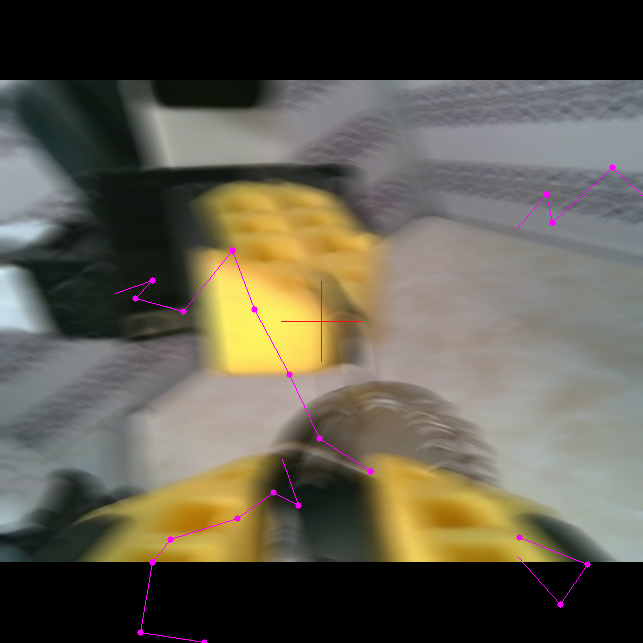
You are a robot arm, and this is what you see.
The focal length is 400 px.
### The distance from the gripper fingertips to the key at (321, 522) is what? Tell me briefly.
From the fingertips, the distance to the key at (321, 522) comes to 0.7 inches.

